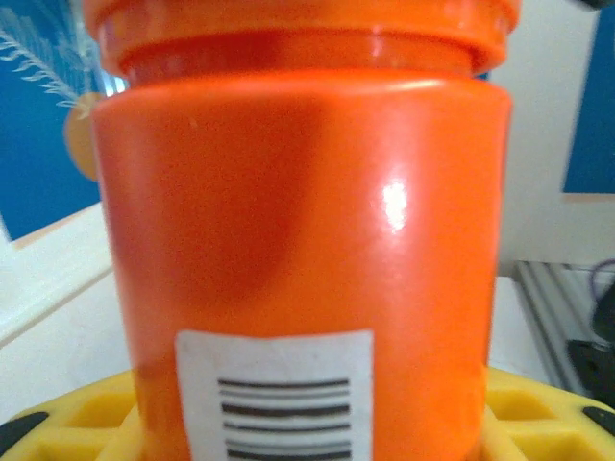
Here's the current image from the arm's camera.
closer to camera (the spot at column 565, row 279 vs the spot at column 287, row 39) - The spot at column 287, row 39.
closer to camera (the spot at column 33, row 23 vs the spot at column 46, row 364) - The spot at column 46, row 364.
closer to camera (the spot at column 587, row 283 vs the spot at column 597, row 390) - The spot at column 597, row 390.
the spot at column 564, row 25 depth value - 50.0 cm.
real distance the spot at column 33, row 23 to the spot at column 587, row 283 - 94.0 cm.
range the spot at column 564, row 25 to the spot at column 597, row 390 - 45.5 cm.
